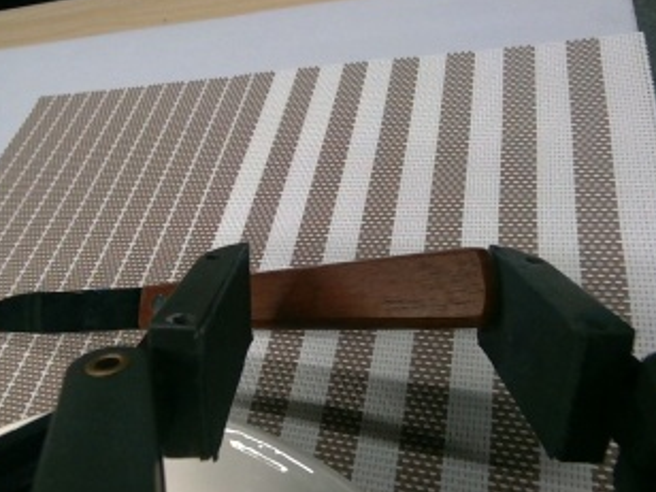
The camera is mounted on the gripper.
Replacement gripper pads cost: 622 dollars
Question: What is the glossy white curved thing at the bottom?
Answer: Probably a plate or dish

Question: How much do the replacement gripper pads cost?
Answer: The replacement gripper pads cost 622 dollars.

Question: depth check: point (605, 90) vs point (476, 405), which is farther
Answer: point (605, 90)

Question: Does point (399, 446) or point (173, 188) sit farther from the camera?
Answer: point (173, 188)

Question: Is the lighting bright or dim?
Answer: The lighting is fairly dim, with soft shadows on the mat.

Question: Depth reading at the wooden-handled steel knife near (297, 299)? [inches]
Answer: 4.5

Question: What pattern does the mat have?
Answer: The mat has brown and white stripes in a woven texture.

